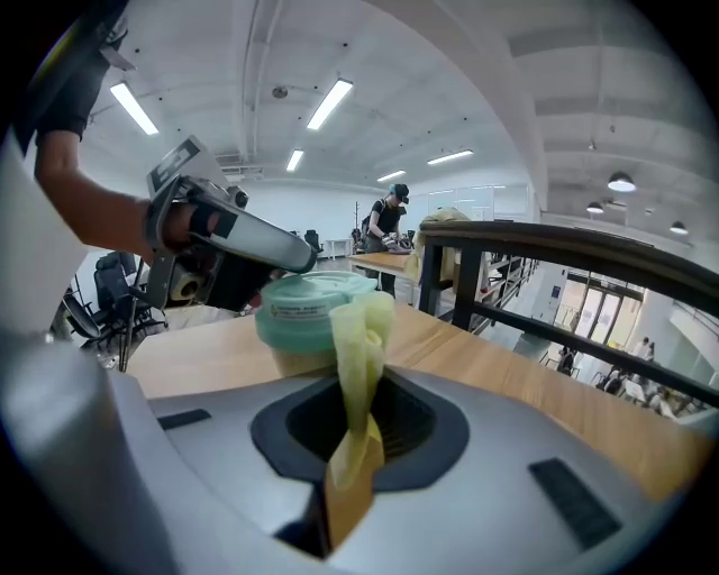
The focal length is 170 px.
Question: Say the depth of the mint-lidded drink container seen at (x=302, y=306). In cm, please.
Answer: The depth is 8.6 centimetres.

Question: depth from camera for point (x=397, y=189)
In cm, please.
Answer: 157.3 centimetres or so.

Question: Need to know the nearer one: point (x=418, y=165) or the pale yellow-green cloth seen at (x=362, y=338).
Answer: The pale yellow-green cloth seen at (x=362, y=338) is the nearer one.

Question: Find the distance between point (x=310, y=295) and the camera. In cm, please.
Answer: That's 9.1 centimetres.

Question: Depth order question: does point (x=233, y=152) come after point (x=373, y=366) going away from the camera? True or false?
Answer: True

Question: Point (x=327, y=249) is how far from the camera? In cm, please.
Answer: Point (x=327, y=249) sits about 584.9 centimetres away.

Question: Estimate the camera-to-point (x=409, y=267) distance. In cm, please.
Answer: About 66.7 centimetres.

